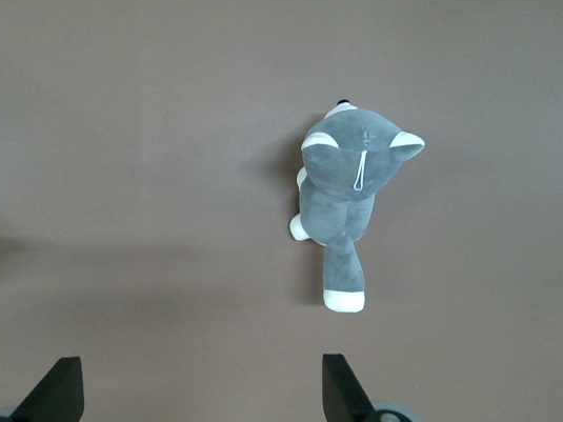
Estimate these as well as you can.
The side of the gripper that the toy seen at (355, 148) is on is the right.
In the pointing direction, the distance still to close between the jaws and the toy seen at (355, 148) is 12.2 inches.
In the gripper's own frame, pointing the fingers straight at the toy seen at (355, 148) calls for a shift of 6.1 inches right and 3.8 inches up.
